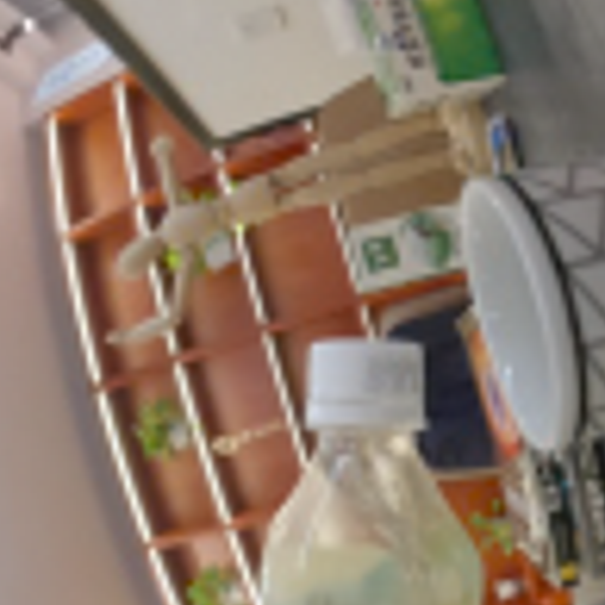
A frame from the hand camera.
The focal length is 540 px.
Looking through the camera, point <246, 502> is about 98.6 inches away.
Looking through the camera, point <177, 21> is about 34.9 inches away.
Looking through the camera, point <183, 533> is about 94.2 inches away.
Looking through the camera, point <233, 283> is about 102.3 inches away.
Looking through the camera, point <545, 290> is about 4.2 inches away.
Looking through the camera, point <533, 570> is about 87.6 inches away.
